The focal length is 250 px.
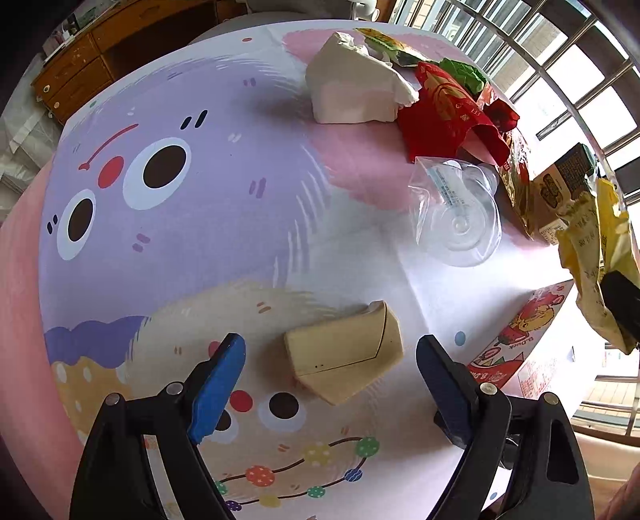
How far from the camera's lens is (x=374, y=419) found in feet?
0.453

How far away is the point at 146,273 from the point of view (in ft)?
0.435

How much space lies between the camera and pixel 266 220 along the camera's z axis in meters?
0.150

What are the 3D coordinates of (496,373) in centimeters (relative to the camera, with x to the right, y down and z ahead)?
(10.3, 6.3, 11.8)

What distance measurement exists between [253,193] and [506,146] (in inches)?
7.54

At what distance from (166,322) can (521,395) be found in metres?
0.224

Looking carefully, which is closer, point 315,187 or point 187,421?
point 187,421

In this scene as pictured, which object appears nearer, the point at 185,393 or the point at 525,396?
the point at 185,393

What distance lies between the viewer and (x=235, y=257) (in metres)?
0.144

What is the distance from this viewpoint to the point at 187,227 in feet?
0.466

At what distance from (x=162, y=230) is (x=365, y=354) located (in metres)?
0.152

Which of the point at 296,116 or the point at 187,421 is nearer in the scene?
the point at 187,421

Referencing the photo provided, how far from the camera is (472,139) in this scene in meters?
0.145

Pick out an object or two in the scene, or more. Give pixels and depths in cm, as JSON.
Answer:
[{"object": "beige box", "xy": [344, 352], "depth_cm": 12.0}]

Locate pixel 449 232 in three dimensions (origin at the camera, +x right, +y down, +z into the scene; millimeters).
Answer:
(63, -21, 119)

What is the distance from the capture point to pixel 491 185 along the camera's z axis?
0.513 ft

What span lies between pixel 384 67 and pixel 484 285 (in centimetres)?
17.0

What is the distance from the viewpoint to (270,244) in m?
0.148
